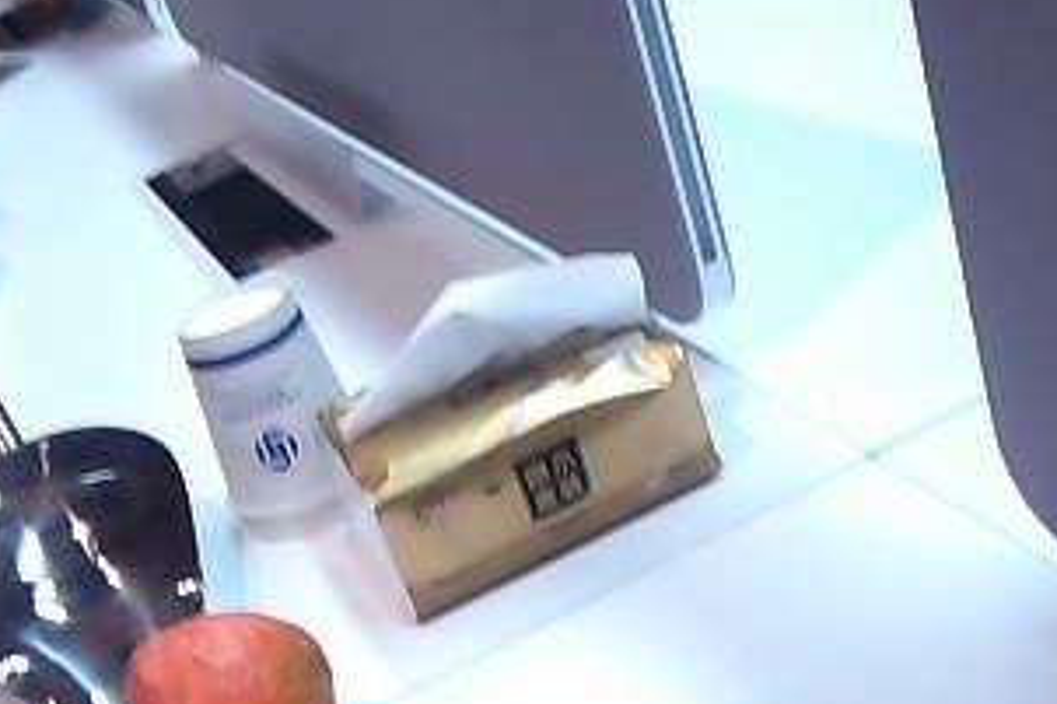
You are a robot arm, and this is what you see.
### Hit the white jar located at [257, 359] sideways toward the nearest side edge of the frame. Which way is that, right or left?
Left

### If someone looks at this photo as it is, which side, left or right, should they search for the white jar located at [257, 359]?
Left

